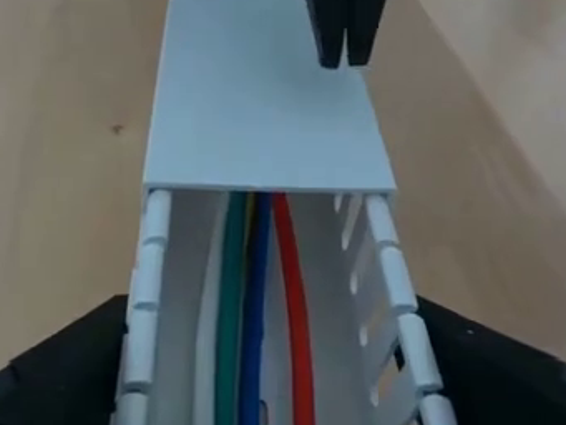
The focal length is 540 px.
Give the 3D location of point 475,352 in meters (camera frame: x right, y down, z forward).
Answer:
(0.028, 0.021, 0.082)

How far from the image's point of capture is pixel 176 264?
0.146 meters

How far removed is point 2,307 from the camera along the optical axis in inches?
5.30

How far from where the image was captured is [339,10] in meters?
0.124

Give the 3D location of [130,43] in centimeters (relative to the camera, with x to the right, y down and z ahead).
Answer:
(-6.7, -7.4, 23.0)

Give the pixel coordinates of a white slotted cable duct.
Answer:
(145, 336)

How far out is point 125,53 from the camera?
22.5 cm

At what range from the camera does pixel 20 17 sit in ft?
0.781

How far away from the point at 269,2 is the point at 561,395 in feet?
0.435

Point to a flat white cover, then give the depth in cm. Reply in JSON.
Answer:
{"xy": [259, 88], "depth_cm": 13.3}

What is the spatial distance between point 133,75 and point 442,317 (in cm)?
16.4

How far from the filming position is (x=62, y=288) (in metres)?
0.141

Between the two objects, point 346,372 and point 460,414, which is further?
point 346,372

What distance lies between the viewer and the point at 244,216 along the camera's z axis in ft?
0.488

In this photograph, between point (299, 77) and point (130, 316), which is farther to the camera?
point (299, 77)

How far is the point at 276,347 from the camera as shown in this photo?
0.135 m

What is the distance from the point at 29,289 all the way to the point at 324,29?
4.00 inches

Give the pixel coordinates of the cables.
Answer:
(251, 357)

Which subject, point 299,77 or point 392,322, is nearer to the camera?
point 392,322

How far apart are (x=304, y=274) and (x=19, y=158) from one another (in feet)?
0.342
